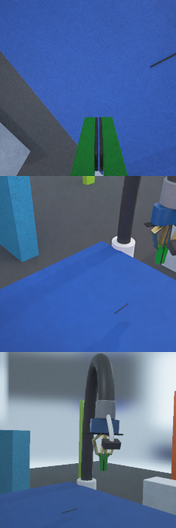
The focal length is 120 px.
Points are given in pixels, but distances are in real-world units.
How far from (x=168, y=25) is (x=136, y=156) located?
0.275 metres

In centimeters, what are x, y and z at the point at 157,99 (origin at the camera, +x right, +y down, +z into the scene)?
(13.1, 2.2, 21.3)

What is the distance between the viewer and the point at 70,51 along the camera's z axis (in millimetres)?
191

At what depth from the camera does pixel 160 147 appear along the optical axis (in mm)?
257

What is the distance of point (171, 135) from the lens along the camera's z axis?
0.242 meters

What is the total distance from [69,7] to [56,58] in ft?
0.246

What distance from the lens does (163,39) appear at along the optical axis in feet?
0.573

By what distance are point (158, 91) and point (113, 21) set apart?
0.142m

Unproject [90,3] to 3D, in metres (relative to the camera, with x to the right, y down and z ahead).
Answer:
(0.003, -0.118, 0.164)

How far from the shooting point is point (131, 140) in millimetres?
254

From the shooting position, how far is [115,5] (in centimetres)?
16.3

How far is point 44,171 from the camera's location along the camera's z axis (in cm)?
143.6

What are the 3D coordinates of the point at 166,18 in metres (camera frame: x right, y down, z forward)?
(0.114, -0.101, 0.164)

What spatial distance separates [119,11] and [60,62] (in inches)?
4.63

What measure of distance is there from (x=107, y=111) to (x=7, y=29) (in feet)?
0.693

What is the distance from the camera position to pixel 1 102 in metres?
1.109

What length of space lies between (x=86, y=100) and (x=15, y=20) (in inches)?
6.46

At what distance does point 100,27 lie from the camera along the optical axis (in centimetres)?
17.5
